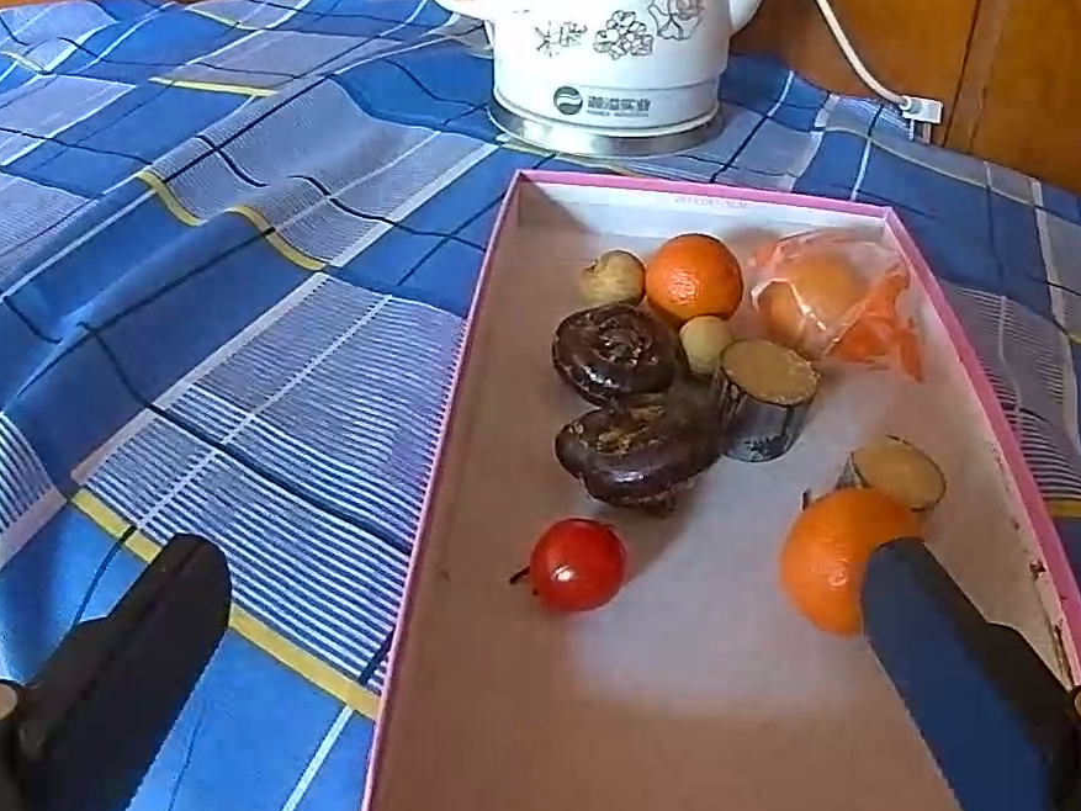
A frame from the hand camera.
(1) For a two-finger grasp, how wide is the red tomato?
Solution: 2.6 cm
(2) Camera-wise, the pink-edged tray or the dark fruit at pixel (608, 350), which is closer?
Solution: the pink-edged tray
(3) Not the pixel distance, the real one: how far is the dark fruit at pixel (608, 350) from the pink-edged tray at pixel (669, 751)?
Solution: 13.3 cm
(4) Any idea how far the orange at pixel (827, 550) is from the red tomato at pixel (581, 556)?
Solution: 6.5 cm
